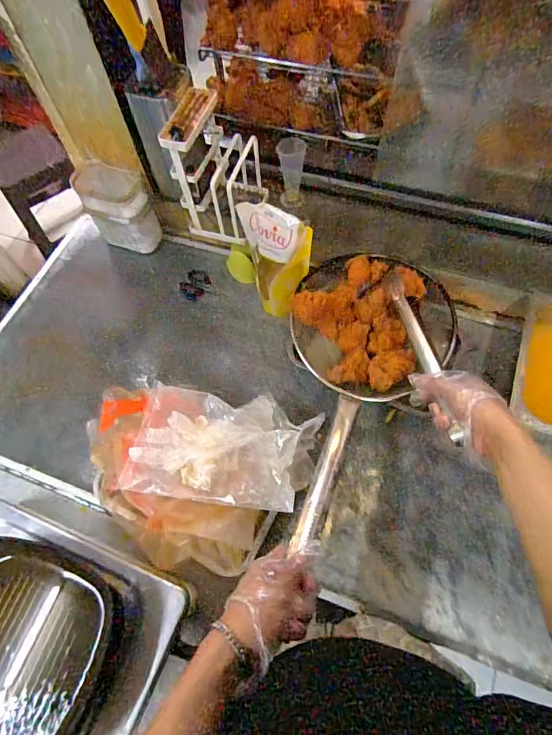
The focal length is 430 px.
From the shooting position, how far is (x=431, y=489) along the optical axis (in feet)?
2.397

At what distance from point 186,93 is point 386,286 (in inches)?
19.72

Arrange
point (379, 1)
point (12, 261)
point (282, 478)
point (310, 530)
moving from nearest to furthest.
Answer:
1. point (310, 530)
2. point (282, 478)
3. point (379, 1)
4. point (12, 261)

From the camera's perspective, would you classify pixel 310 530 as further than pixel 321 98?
No

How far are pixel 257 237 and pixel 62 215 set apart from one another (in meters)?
1.695

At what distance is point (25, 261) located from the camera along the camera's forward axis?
1983 mm

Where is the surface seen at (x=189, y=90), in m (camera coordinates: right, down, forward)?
(-0.154, -0.496, 0.771)

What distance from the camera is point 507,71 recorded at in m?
0.769

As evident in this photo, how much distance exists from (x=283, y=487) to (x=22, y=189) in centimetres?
197.6

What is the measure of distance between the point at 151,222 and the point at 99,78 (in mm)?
276

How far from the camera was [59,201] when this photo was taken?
2065mm

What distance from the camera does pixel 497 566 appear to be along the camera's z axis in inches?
26.76

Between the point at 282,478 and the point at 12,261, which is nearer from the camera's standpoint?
the point at 282,478

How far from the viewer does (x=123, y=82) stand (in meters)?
0.746

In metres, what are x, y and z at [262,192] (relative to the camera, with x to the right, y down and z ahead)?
(-0.028, -0.376, 0.924)

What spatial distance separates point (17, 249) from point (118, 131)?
1.423 meters

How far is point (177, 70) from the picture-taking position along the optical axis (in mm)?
742

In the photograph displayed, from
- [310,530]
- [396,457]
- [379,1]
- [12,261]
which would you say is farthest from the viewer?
[12,261]

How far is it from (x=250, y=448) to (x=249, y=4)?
867 millimetres

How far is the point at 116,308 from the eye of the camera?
910 millimetres

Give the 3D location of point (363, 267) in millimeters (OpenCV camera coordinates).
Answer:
(167, -192, 822)

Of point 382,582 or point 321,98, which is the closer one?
point 382,582

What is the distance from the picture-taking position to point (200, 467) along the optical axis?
64.9 cm
